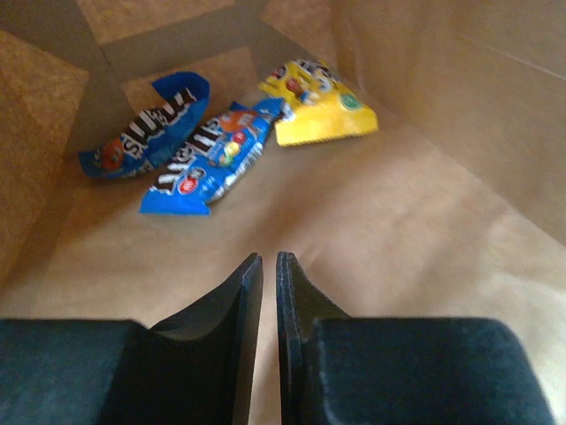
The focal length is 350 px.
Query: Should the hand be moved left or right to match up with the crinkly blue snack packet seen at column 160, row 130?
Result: left
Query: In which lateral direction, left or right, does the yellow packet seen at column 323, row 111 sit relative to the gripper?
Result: right
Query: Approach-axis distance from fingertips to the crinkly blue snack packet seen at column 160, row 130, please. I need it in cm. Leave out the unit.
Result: 12.9
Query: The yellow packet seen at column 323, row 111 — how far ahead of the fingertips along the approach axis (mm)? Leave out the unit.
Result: 114
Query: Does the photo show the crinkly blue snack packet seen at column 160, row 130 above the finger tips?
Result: yes
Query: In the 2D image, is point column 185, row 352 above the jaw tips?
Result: no
